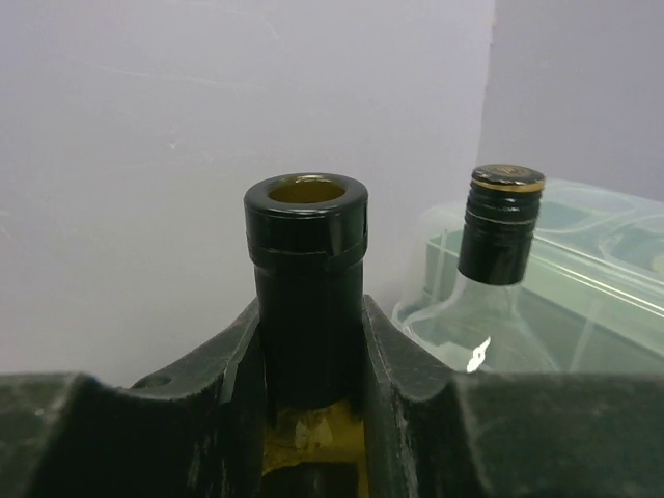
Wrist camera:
**Question:** What distance is there between the spot at pixel <557, 269> and the spot at pixel <106, 312> in cm? No need to be exact. Reply in plain English.
**Answer:** ~38 cm

**Question:** Please identify which of the spot at pixel <557, 269> and the spot at pixel <447, 49> is nearest the camera. Reply in plain English.
**Answer:** The spot at pixel <557, 269> is nearer the lens.

**Question:** Please determine whether the spot at pixel <532, 257> is closer to the camera than the spot at pixel <9, 202>. True or false?
**Answer:** true

**Question:** Looking at this photo, what's the depth of the spot at pixel <106, 312> in cm? No need to be exact. Reply in plain English.
**Answer:** I'd say 38 cm.

**Question:** Please estimate how far the spot at pixel <193, 212> lies from the spot at pixel <68, 231>. I need it in cm. No need to be exact. Reply in plain English.
**Answer:** That's roughly 10 cm.

**Question:** How far are the spot at pixel <447, 49> and the spot at pixel <9, 202> from each other in cm? No need to be exact. Reply in plain English.
**Answer:** Best guess: 47 cm.

**Question:** The spot at pixel <193, 212> is less than 20 cm from camera, true? True or false?
**Answer:** false

